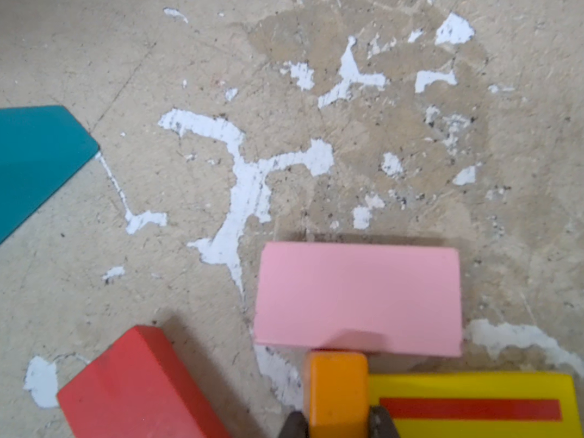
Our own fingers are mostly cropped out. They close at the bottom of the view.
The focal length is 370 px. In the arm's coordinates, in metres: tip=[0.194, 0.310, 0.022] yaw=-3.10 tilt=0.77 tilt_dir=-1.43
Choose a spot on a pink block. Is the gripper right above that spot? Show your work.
Pink block: at (358, 295)
Where the gripper would land: (332, 433)
Error right in the picture ≈ 0.007 m
Error up in the picture ≈ 0.033 m
Picture right, in the arm's axes = (cos(yaw), sin(yaw)) = (cos(-3.10), sin(-3.10)) = (-0.999, -0.042)
Picture up, in the arm's axes = (-sin(yaw), cos(yaw)) = (0.042, -0.999)
Move = error right * picture right + error up * picture up = 0.007 * (-0.999, -0.042) + 0.033 * (0.042, -0.999) = (-0.006, -0.033) m
Target = tip + move = (0.194, 0.310) + (-0.006, -0.033) = (0.188, 0.277) m
Length of the move = sqrt((-0.006)^2 + (-0.033)^2) = 0.034 m
Lined up (within 0.02 m)? 0.034 >= 0.02, so no
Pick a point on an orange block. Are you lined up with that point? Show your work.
Orange block: at (336, 390)
Where the gripper would land: (332, 433)
Error right in the picture ≈ 0.002 m
Error up in the picture ≈ 0.011 m
Picture right, in the arm's axes = (cos(yaw), sin(yaw)) = (cos(-3.10), sin(-3.10)) = (-0.999, -0.042)
Picture up, in the arm's axes = (-sin(yaw), cos(yaw)) = (0.042, -0.999)
Move = error right * picture right + error up * picture up = 0.002 * (-0.999, -0.042) + 0.011 * (0.042, -0.999) = (-0.002, -0.011) m
Target = tip + move = (0.194, 0.310) + (-0.002, -0.011) = (0.192, 0.299) m
Length of the move = sqrt((-0.002)^2 + (-0.011)^2) = 0.011 m
Lined up (within 0.02 m)? 0.011 < 0.02, so yes
